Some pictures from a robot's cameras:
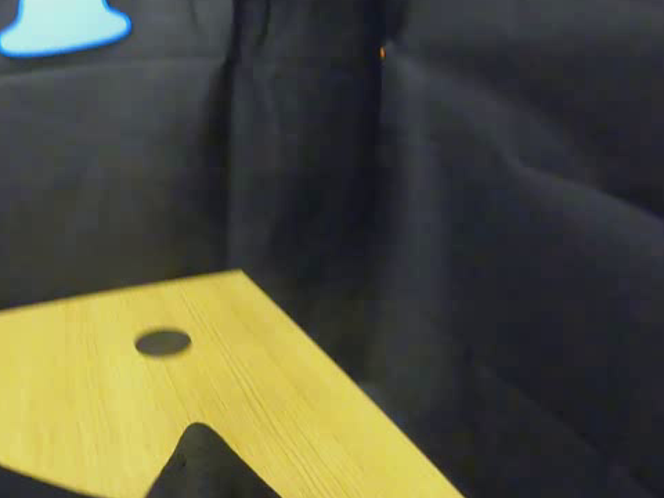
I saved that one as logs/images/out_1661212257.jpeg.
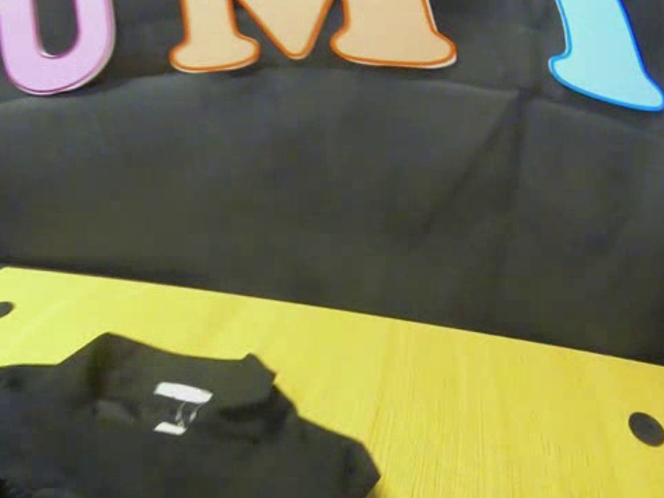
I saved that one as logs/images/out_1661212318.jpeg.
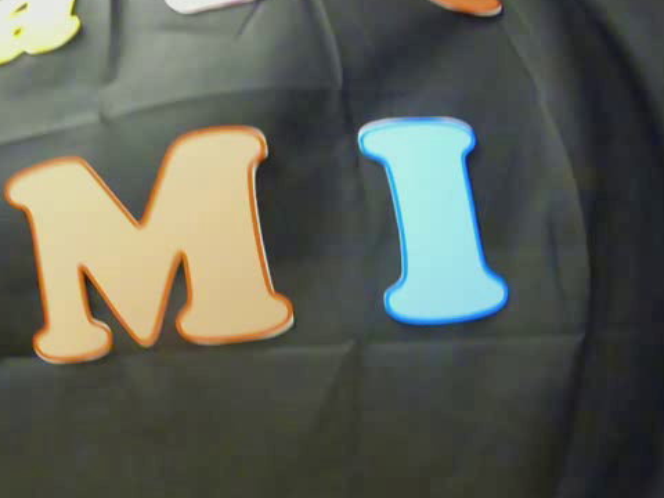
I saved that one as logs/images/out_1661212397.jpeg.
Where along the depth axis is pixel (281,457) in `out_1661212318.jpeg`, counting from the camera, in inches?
Roughly 11 inches
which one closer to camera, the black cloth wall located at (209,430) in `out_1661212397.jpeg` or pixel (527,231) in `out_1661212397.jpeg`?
The black cloth wall located at (209,430) in `out_1661212397.jpeg`
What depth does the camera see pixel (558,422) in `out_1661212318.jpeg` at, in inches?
Roughly 16 inches
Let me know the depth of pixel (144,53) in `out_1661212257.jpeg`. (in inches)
Roughly 23 inches
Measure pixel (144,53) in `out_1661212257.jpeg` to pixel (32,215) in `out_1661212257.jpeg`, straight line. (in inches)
Roughly 12 inches
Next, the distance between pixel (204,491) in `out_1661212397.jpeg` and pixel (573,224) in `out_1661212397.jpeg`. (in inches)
Roughly 26 inches
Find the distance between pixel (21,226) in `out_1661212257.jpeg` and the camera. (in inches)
Roughly 21 inches
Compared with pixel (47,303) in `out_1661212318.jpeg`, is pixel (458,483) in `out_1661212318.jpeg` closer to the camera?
Yes
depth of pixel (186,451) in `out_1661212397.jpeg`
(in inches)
Roughly 19 inches
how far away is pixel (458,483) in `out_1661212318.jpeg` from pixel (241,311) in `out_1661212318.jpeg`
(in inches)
Roughly 14 inches
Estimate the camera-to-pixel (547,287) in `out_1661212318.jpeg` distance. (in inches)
Roughly 23 inches
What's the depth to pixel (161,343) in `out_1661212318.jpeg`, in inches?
Roughly 18 inches
